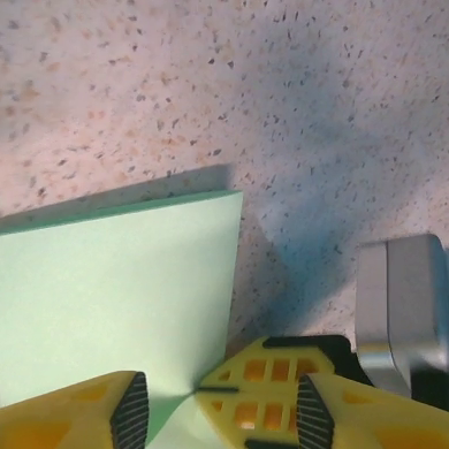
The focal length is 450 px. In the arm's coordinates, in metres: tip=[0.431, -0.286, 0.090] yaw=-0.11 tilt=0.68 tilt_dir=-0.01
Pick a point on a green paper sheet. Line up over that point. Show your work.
Green paper sheet: at (122, 288)
Going straight down, the gripper lands at: (79, 260)
Error right in the picture ≈ 0.014 m
Error up in the picture ≈ -0.016 m
Picture right, in the arm's axes = (cos(yaw), sin(yaw)) = (cos(-0.11), sin(-0.11)) = (0.994, -0.110)
Picture up, in the arm's axes = (-sin(yaw), cos(yaw)) = (0.110, 0.994)
Move = error right × picture right + error up × picture up = 0.014 × (0.994, -0.110) + (-0.016) × (0.110, 0.994) = (0.012, -0.017) m
New position = tip + move = (0.431, -0.286) + (0.012, -0.017) = (0.443, -0.303) m
Length of the move = √(0.012² + (-0.017)²) = 0.021 m
Lined up before moving (within 0.02 m)? 0.021 ≥ 0.02, so no
